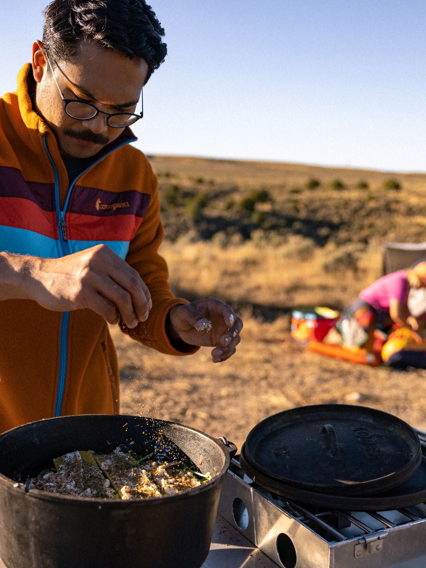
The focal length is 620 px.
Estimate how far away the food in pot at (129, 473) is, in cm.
133.9
